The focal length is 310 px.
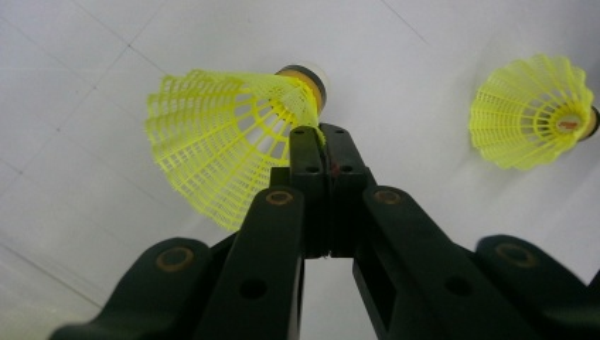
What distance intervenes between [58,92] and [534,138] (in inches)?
11.41

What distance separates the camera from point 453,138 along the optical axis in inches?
8.09

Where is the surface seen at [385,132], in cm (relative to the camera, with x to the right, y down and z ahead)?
(5.5, -2.4, 19.7)

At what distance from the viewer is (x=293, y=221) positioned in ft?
0.23

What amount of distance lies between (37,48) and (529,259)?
8.92 inches

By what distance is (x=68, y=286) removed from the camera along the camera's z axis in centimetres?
17.0

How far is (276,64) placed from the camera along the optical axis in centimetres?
18.4

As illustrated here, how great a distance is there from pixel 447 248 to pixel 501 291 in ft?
0.04

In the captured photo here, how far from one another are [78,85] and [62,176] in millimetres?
50

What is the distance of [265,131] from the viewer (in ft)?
0.59

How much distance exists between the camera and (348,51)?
0.19 metres

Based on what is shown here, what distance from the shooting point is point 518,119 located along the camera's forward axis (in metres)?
0.21

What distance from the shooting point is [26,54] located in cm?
16.1

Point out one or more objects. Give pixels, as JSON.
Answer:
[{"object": "mesh skirt", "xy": [220, 135]}]

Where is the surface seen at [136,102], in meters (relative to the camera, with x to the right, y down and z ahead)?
(-0.092, -0.038, 0.172)

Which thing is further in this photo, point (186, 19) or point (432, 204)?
point (432, 204)

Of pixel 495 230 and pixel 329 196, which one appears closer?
pixel 329 196

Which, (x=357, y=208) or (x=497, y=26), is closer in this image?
(x=357, y=208)
